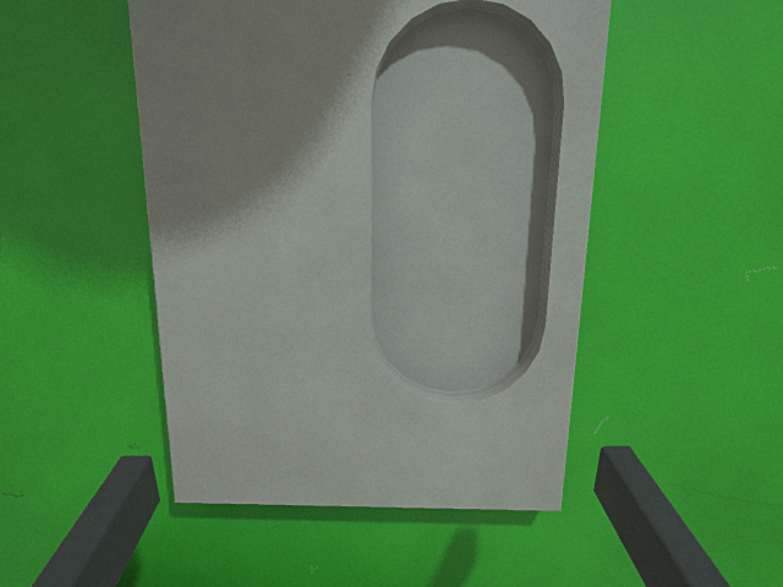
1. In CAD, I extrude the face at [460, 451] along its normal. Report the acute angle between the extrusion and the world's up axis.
0°
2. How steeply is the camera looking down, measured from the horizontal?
77°
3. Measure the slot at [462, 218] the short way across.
4.1 centimetres
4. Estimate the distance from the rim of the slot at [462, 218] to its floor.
0.7 centimetres
